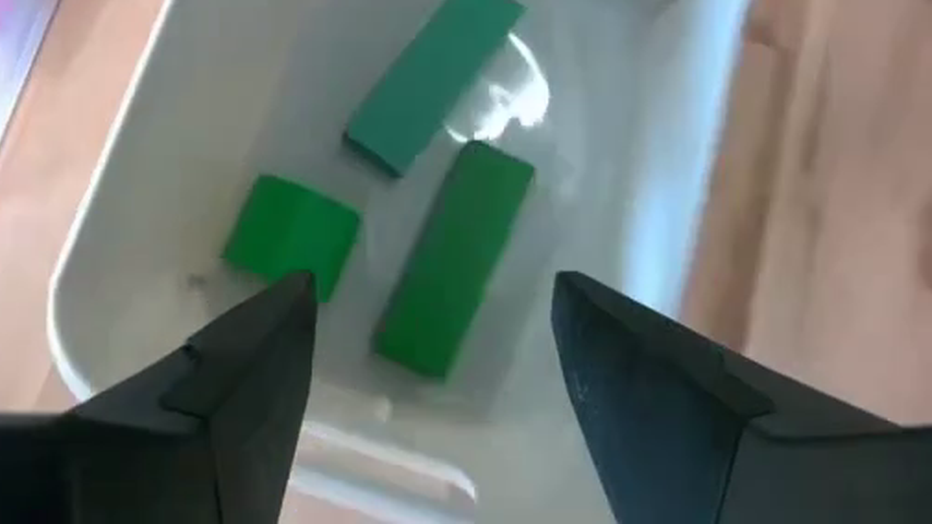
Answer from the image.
Prompt: If the robot finishes with the short chunk at (288, 235) and moves on to the long bar at (430, 74), is its sideways motion in the image to the right or left?
a) left
b) right
Response: b

Prompt: If the robot turned its wrist camera as little as possible so that the short chunk at (288, 235) just slipped out of view, would it turn right or left?
a) left
b) right
Response: b

